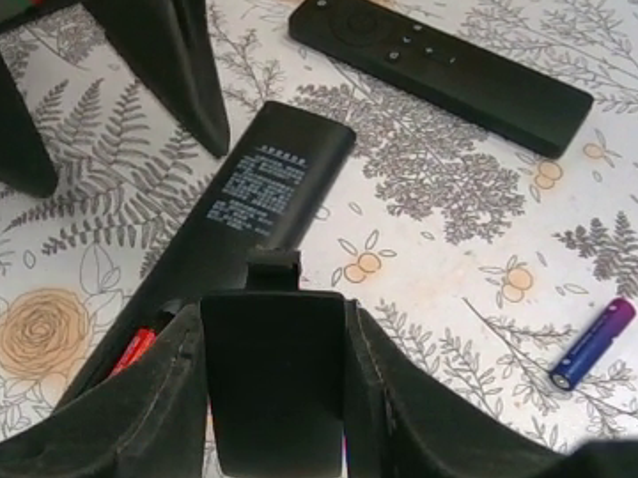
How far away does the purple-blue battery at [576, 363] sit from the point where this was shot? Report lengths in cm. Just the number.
25
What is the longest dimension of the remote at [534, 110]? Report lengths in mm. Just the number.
147
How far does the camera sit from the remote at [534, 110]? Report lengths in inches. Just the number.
12
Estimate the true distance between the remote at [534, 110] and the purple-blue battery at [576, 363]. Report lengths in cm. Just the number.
12
